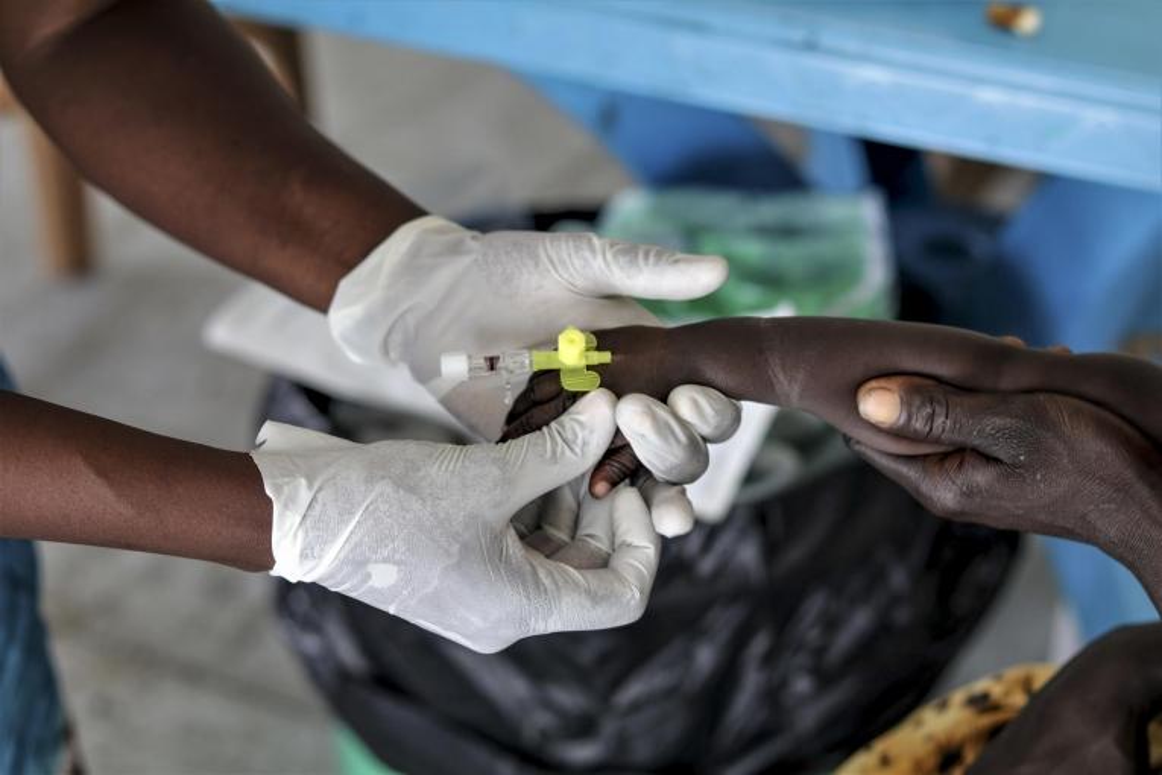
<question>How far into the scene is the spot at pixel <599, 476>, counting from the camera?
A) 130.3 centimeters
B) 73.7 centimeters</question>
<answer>B</answer>
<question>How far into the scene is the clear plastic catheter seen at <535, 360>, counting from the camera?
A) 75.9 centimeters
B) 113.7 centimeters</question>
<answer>A</answer>
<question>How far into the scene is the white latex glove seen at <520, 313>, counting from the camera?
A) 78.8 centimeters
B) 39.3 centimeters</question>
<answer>A</answer>
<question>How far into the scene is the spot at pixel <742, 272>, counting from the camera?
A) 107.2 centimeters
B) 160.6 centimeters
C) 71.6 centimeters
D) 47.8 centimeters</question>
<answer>A</answer>
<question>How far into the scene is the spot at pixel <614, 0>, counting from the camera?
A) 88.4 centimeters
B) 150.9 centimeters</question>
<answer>A</answer>
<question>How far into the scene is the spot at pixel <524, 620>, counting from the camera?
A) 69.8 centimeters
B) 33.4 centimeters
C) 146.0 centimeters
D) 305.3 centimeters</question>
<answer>A</answer>
